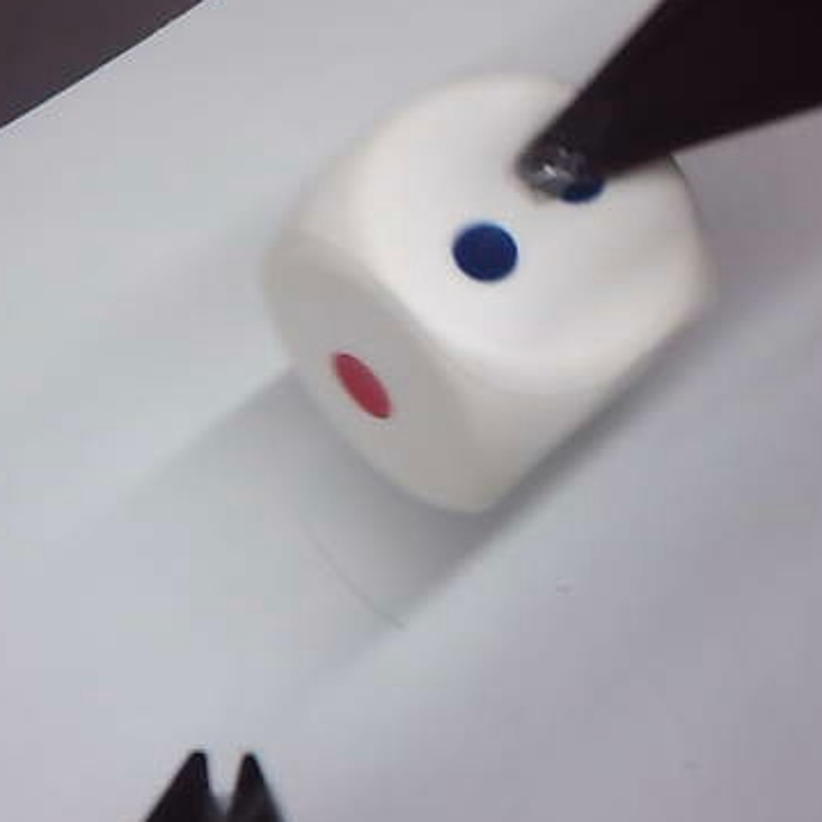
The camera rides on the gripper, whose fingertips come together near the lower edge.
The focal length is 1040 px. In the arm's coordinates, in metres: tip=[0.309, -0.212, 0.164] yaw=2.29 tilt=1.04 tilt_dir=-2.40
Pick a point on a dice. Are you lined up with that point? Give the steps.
Dice: at (461, 317)
Going straight down, the gripper lands: below the picture
Offset right in the picture ≈ 0.036 m
Offset up in the picture ≈ 0.109 m
Picture right, in the arm's axes = (cos(yaw), sin(yaw)) = (cos(2.29), sin(2.29)) = (-0.659, 0.752)
Picture up, in the arm's axes = (-sin(yaw), cos(yaw)) = (-0.752, -0.659)
Move = offset right × picture right + offset up × picture up = 0.036 × (-0.659, 0.752) + 0.109 × (-0.752, -0.659) = (-0.106, -0.045) m
Goal = tip + move = (0.309, -0.212) + (-0.106, -0.045) = (0.203, -0.257) m
Length of the move = √((-0.106)² + (-0.045)²) = 0.115 m
Lined up (within 0.02 m)? 0.115 ≥ 0.02, so no
